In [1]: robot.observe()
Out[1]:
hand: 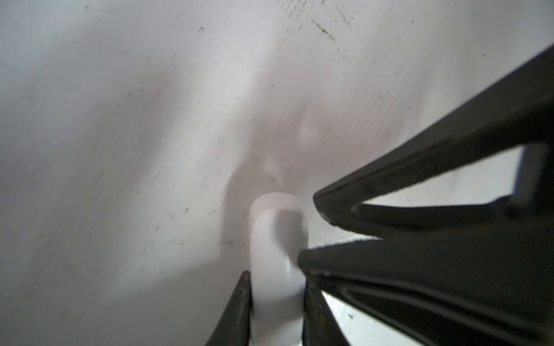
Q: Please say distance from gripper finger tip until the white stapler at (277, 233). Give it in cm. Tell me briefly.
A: Around 3.4 cm to the white stapler at (277, 233).
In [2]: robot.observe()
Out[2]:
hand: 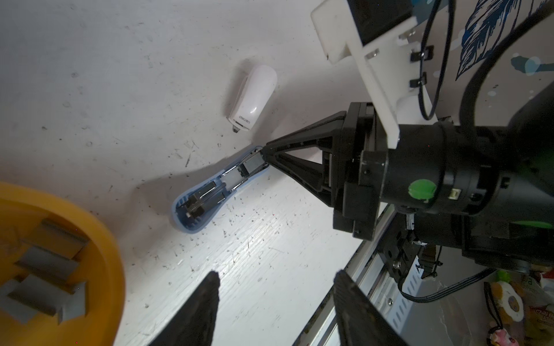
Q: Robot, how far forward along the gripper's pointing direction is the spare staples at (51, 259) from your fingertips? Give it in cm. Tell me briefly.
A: About 2.2 cm along the axis.
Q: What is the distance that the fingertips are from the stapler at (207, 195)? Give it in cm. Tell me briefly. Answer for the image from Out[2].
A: Something like 9.3 cm.
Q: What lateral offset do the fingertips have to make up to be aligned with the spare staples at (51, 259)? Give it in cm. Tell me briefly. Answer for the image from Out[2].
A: About 13.5 cm left.
